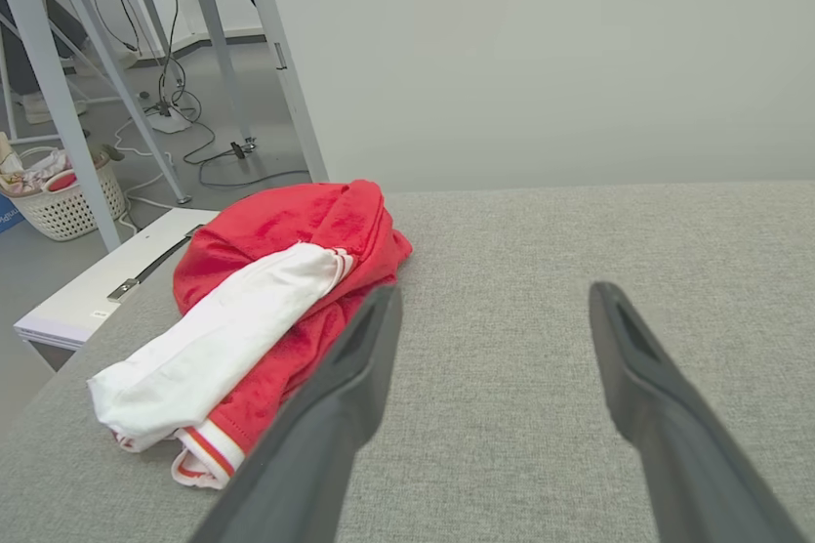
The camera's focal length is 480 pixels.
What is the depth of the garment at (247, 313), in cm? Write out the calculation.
Real size ~ 19.8 cm
Endpoints: (134, 450), (358, 181)
Size in pixels = sqrt((358 - 134)**2 + (450 - 181)**2) = 350 px
Depth = focal length * real size / size in pixels = 480 * 19.8 / 350 = 27.2 cm
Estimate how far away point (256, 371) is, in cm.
24.1
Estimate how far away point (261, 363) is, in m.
0.243
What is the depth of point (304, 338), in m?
0.264
